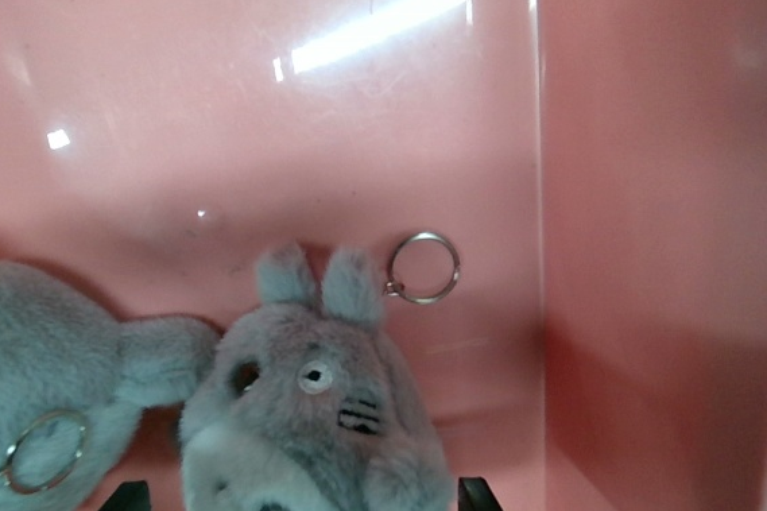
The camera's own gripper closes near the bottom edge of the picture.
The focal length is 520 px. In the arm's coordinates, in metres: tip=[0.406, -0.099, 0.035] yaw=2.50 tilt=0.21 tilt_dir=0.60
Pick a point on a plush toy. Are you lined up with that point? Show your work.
Plush toy: at (318, 484)
Going straight down, the gripper lands at: (304, 488)
Error right in the image ~ 0.007 m
Error up in the image ~ 0.022 m
Image right, in the arm's axes = (cos(yaw), sin(yaw)) = (cos(2.50), sin(2.50)) = (-0.801, 0.598)
Image up, in the arm's axes = (-sin(yaw), cos(yaw)) = (-0.598, -0.801)
Move = error right * image right + error up * image up = 0.007 * (-0.801, 0.598) + 0.022 * (-0.598, -0.801) = (-0.019, -0.013) m
New position = tip + move = (0.406, -0.099) + (-0.019, -0.013) = (0.387, -0.112) m
Length of the move = sqrt((-0.019)**2 + (-0.013)**2) = 0.023 m
Lined up (within 0.02 m)? 0.023 >= 0.02, so no
